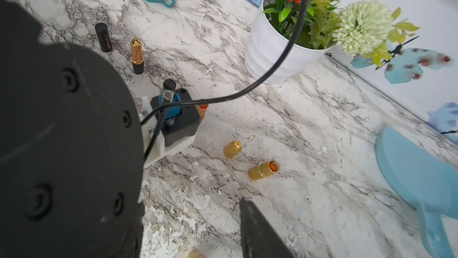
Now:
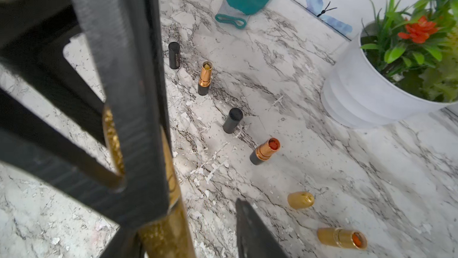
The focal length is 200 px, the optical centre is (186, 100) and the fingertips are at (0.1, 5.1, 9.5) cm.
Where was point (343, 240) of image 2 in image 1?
[264, 171]
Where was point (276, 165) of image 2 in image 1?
[212, 125]
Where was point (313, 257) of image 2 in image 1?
[246, 192]
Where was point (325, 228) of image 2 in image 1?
[253, 166]
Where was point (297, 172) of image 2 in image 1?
[229, 127]
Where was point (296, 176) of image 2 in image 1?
[229, 131]
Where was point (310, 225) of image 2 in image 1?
[242, 168]
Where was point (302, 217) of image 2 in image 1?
[236, 163]
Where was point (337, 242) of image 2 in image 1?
[261, 173]
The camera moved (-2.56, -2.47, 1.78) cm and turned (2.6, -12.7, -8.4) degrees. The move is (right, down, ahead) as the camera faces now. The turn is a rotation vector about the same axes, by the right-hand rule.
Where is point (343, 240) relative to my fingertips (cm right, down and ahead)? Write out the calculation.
Same point in image 1: (264, 171)
Lens distortion: small, but non-square pixels can throw off triangulation
Estimated depth: about 21.8 cm
Right of the camera: about 17.1 cm
Down from the camera: about 14.3 cm
Offset = (right, down, depth) - fingertips = (17.1, 14.3, 21.8) - (0.1, 5.1, 9.5) = (17.0, 9.2, 12.3) cm
Would the fingertips close on that exact spot? no
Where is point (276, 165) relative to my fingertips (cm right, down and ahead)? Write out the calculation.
Same point in image 1: (212, 125)
Lens distortion: small
With the camera's turn undone = (212, 125) rotated by (-2.6, 12.7, 8.4) degrees = (254, 143)
Disparity in x = 254 - 276 = -22 px
Pixels from centre = 254 - 186 = 68 px
Depth = (focal length * move right - pixels from centre * move ahead) / disparity = (200 * (-2.56) - 68 * 1.78) / (-22) = (-512 - 121.04) / (-22) = -633.04 / (-22) = 28.8 cm
Right of the camera: about 13.0 cm
Down from the camera: about 8.6 cm
Offset = (right, down, depth) - fingertips = (13.0, 8.6, 28.8) - (0.1, 5.1, 9.5) = (12.9, 3.5, 19.3) cm
Would the fingertips close on that exact spot? no
